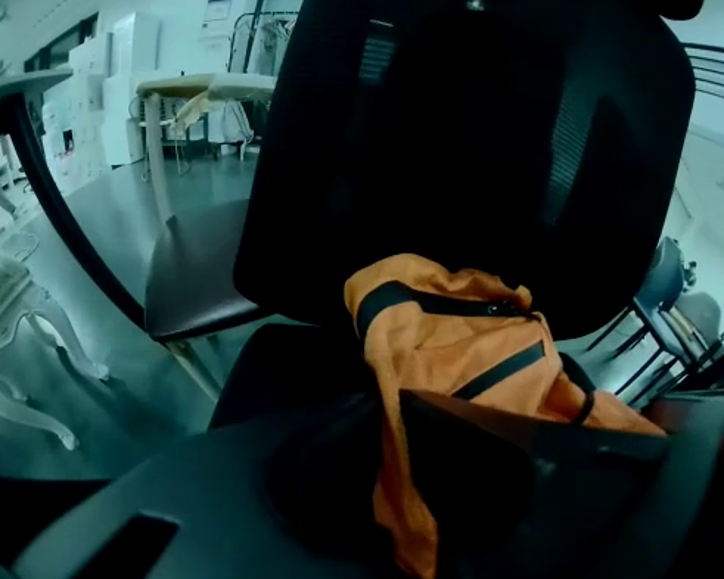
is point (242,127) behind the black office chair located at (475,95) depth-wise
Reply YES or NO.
YES.
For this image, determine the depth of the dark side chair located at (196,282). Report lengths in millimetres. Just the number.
281
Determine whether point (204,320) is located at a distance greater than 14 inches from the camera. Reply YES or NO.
NO.
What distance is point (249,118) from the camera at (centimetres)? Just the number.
192.9
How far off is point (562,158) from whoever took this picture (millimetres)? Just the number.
123
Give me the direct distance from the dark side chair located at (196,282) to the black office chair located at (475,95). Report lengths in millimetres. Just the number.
373
